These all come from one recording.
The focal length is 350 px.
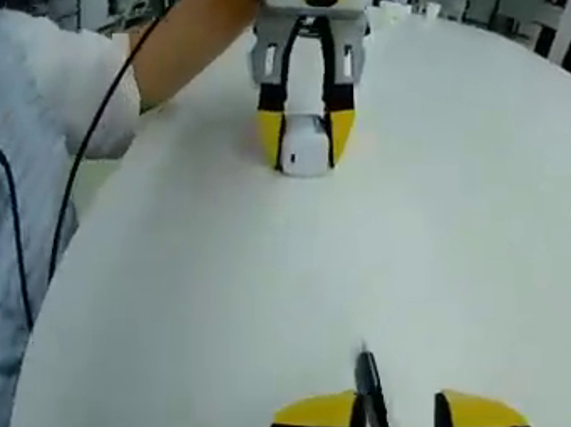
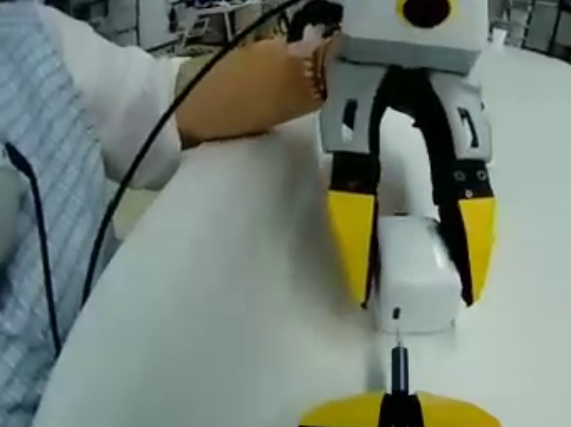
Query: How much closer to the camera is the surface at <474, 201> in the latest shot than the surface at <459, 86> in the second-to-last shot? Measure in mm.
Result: 385
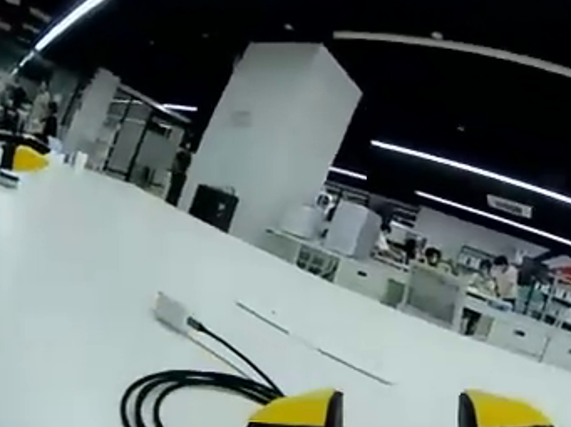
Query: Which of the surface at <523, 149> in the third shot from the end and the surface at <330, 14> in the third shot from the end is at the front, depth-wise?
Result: surface at <330, 14> in the third shot from the end
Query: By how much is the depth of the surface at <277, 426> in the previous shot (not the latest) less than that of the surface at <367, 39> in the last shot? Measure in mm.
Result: 2838
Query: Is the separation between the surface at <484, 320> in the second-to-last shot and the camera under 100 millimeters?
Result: no
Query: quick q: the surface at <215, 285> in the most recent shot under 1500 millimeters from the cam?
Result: yes
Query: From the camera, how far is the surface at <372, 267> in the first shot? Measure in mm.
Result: 211
